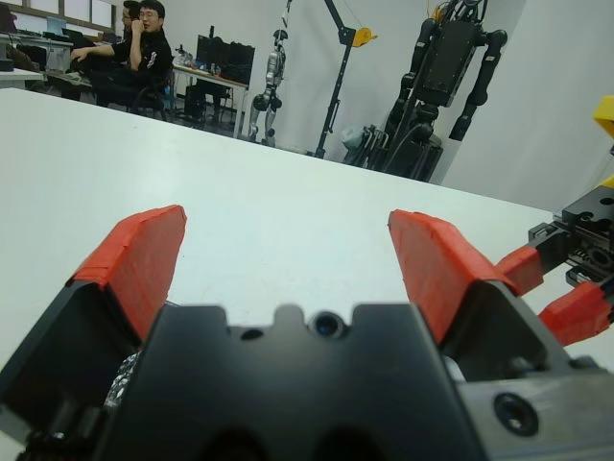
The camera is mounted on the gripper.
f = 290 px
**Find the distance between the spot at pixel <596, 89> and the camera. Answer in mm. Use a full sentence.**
The distance from the camera to the spot at pixel <596, 89> is 2376 millimetres.

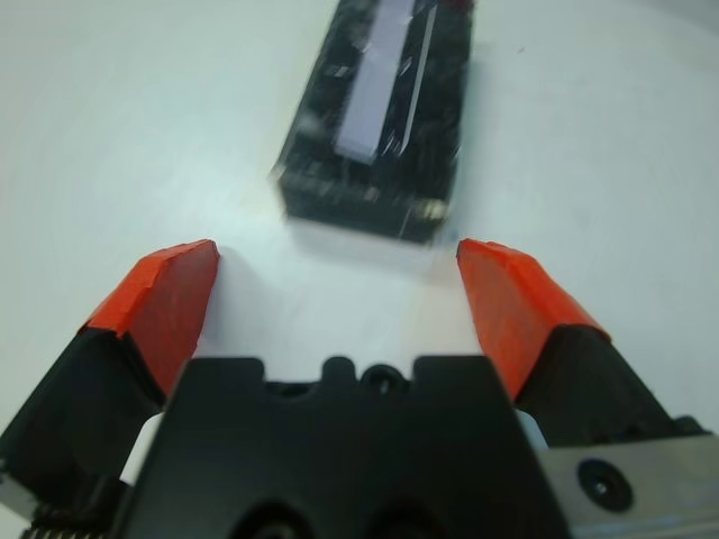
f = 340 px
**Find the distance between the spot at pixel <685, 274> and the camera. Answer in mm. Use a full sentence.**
The distance from the camera to the spot at pixel <685, 274> is 125 millimetres.

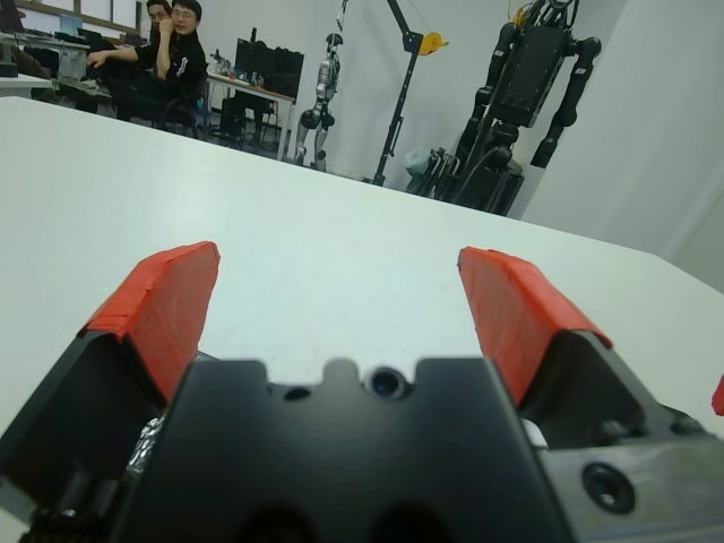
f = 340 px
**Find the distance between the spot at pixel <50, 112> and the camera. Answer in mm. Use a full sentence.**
The distance from the camera to the spot at pixel <50, 112> is 564 millimetres.

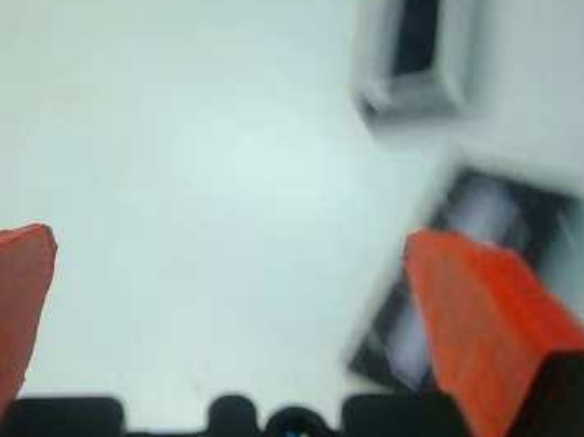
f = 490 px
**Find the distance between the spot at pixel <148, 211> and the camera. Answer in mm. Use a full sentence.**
The distance from the camera to the spot at pixel <148, 211> is 350 millimetres.

